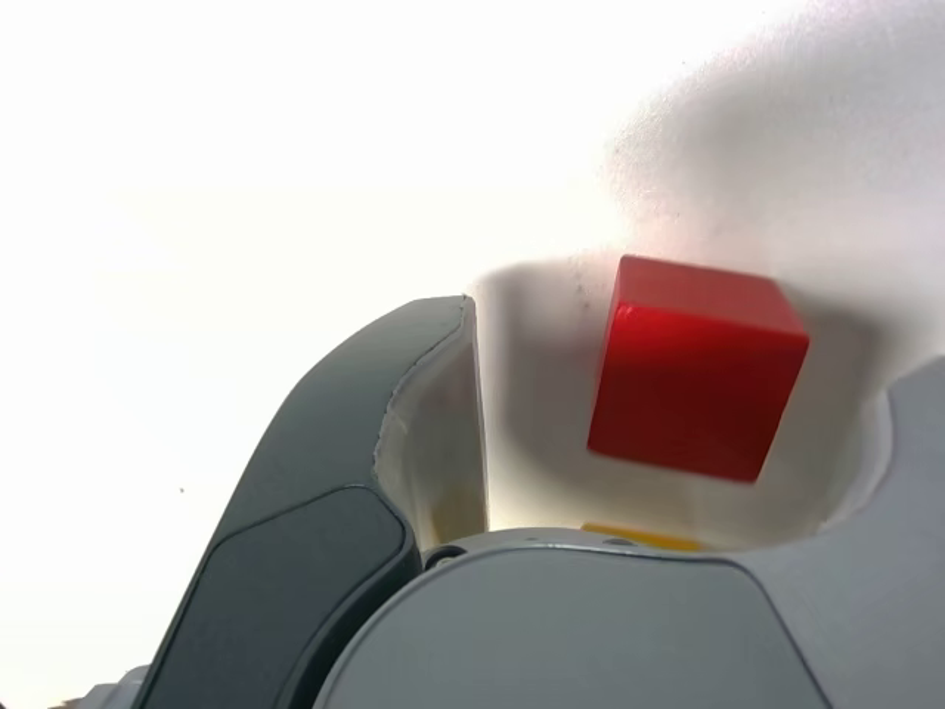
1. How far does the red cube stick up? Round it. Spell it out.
Four centimetres.
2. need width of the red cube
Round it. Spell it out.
Four centimetres.
